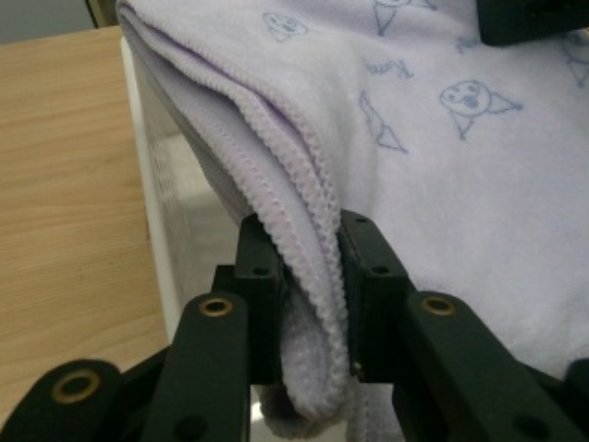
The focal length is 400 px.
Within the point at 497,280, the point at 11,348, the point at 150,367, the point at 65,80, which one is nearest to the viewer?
the point at 150,367

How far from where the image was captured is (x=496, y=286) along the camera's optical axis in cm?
12.1

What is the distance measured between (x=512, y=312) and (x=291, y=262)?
0.071 metres

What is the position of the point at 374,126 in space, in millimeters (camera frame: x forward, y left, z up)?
(134, -26, 31)

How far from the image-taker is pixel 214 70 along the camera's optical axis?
105mm

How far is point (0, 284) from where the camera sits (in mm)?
226

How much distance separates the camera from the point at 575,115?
6.29 inches

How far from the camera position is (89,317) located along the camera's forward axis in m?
0.217

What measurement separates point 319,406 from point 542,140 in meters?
0.128

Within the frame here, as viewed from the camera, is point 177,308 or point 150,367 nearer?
point 150,367

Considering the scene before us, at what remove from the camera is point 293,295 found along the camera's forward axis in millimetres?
91

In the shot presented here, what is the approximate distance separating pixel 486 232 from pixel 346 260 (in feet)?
0.209

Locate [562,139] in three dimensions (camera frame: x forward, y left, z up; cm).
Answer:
(15.3, -9.8, 3.0)

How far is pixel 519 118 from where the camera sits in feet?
0.508

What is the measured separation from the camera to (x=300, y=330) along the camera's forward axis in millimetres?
89

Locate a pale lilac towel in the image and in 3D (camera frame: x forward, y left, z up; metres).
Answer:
(462, 157), at (0.141, -0.057, 0.022)

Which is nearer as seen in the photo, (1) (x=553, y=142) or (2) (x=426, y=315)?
(2) (x=426, y=315)

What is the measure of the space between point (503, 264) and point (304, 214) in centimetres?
7.1
